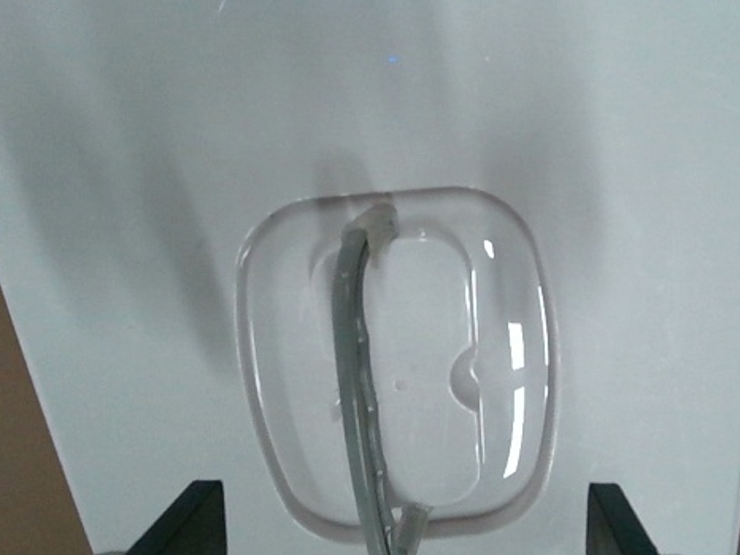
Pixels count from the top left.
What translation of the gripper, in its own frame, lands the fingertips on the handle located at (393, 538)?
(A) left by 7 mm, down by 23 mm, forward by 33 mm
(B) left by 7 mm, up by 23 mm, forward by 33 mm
A
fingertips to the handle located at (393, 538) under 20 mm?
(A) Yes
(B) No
B
